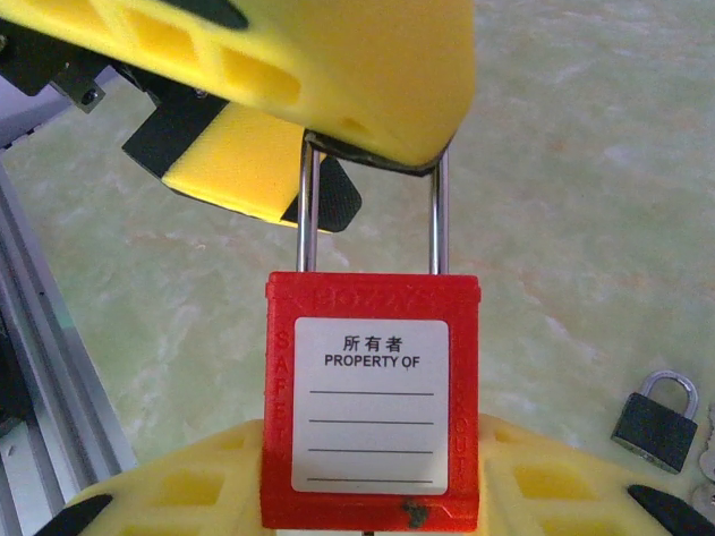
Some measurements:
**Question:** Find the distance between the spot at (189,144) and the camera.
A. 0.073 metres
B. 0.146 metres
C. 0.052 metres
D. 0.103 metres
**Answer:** B

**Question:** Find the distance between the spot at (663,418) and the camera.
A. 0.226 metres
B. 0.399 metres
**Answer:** A

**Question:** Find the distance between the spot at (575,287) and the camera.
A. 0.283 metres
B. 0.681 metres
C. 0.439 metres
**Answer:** A

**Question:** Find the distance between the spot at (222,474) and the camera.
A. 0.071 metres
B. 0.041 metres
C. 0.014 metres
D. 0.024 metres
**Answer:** A

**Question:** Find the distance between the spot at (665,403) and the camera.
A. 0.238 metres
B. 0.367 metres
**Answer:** A

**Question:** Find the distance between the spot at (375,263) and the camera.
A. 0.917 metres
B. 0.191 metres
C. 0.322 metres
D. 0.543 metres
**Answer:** C

